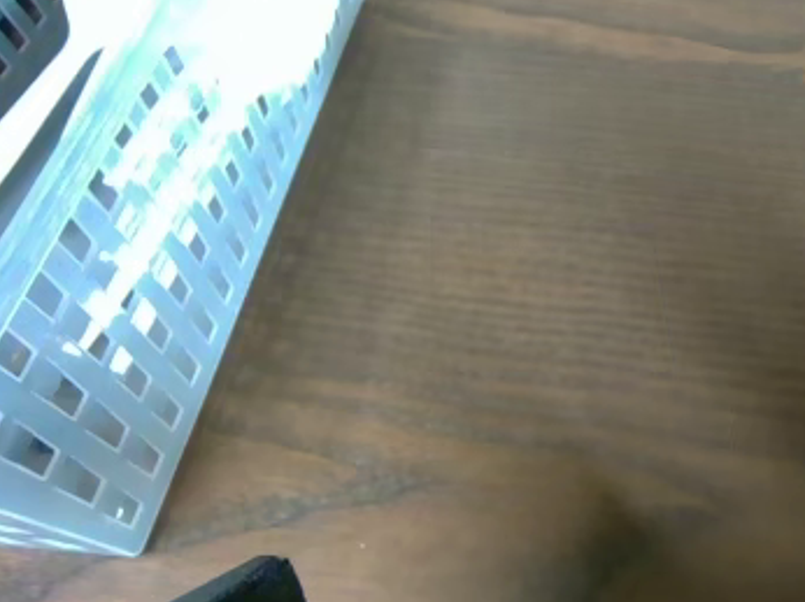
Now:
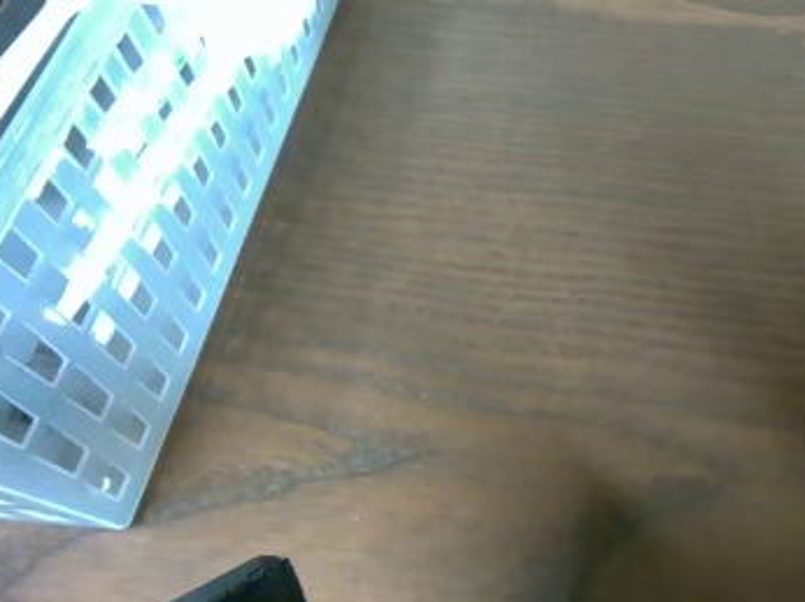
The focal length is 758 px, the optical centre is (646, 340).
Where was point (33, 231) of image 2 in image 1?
[60, 272]
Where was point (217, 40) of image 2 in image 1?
[231, 79]
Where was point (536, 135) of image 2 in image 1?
[538, 171]
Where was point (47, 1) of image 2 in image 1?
[67, 40]
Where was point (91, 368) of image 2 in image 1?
[110, 401]
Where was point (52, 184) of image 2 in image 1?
[74, 223]
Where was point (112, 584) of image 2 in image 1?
out of view
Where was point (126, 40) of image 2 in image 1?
[148, 86]
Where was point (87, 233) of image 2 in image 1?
[109, 271]
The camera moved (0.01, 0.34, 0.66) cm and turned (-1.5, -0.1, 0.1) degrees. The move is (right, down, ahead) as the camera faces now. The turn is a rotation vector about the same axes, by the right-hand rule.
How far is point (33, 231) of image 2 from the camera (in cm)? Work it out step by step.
Same point in image 1: (60, 272)
Lens distortion: too large to triangulate
Depth by eye ≈ 14.1 cm
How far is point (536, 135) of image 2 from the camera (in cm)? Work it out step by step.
Same point in image 1: (538, 171)
Lens distortion: small
With the camera's turn undone = (538, 171) rotated by (1.5, 0.1, -0.1) degrees = (538, 150)
Shift in y = 150 − 135 = 15 px
Pixels from centre = 150 − 340 = -190 px
Depth = (focal length × move down − pixels from centre × move ahead) / shift = (758 × 0.34 − (-190) × 0.66) / 15 = (257.72 − (-125.4)) / 15 = 383.12 / 15 = 25.5 cm
